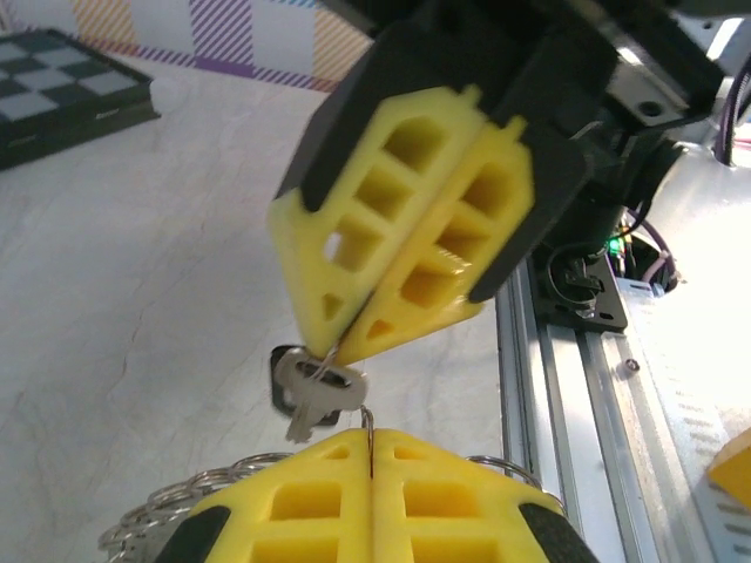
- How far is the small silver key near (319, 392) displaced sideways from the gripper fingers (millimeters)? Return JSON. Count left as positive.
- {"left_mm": 13}
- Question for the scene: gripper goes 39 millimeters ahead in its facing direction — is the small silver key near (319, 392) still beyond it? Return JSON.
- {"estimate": false}
